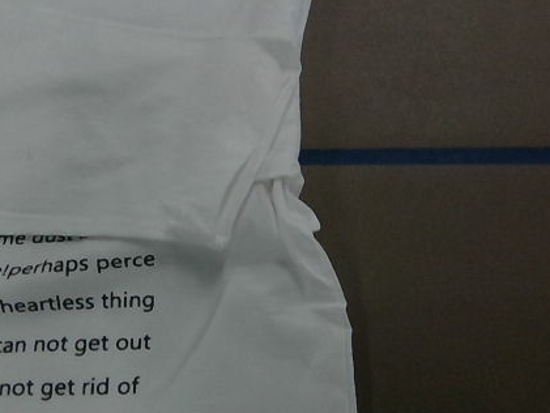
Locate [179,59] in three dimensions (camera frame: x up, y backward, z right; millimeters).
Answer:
(90, -367, -58)

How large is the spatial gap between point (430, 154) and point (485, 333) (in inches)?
3.90

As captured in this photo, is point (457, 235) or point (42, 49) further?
point (42, 49)

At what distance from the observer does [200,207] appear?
1.087 ft

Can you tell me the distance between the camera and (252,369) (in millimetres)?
306

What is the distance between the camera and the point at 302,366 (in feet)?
1.00

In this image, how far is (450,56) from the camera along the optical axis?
0.36 meters

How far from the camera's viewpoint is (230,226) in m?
0.33

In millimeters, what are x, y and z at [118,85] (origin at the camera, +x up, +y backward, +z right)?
(74, -363, -96)

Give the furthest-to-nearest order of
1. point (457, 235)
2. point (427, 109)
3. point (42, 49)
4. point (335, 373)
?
point (42, 49)
point (427, 109)
point (457, 235)
point (335, 373)

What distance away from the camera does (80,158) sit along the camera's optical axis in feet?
1.14

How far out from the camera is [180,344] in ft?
1.02

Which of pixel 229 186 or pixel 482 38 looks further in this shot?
pixel 482 38

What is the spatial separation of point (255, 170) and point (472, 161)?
11.8 centimetres

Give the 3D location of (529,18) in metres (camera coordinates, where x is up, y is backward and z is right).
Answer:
(0.110, -0.363, 0.148)

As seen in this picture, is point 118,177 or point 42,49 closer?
point 118,177

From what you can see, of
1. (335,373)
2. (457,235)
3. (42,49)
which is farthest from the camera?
(42,49)

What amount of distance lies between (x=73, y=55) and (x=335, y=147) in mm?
174

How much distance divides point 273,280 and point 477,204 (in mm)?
116

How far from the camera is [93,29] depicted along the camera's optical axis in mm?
379

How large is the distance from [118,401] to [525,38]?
11.96 inches

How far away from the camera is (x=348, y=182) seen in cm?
33.7

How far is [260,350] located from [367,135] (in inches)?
5.27
